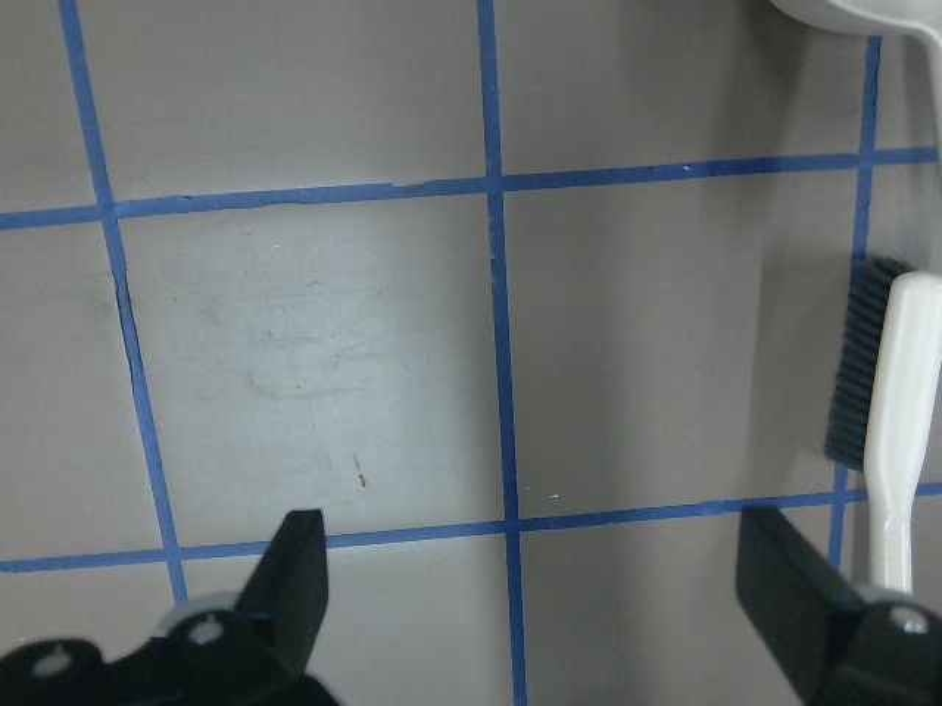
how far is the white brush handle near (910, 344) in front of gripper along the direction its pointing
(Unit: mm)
266mm.
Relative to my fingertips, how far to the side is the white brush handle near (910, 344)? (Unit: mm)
Right: 242mm.
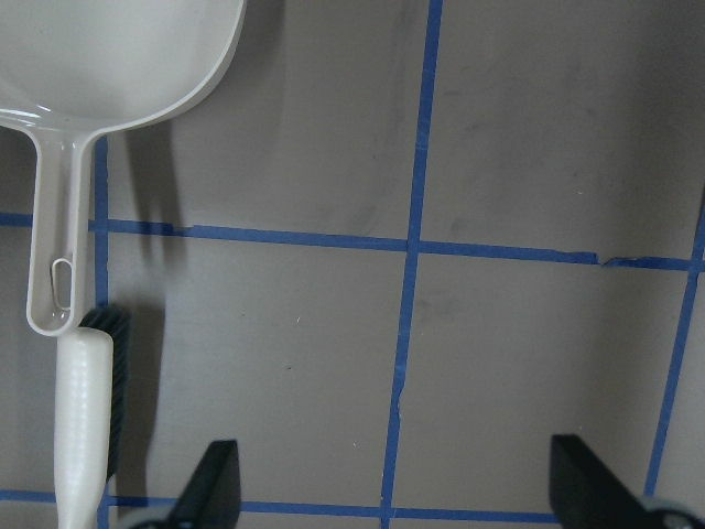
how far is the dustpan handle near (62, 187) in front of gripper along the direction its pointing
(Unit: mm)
164mm.
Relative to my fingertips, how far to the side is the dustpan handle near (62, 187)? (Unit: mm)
Left: 195mm.
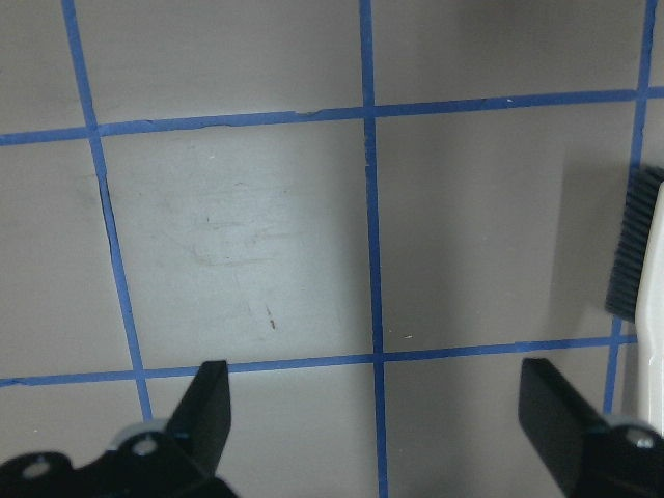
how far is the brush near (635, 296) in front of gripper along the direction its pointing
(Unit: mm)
310mm.
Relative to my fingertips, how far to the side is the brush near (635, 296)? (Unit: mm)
Right: 269mm.
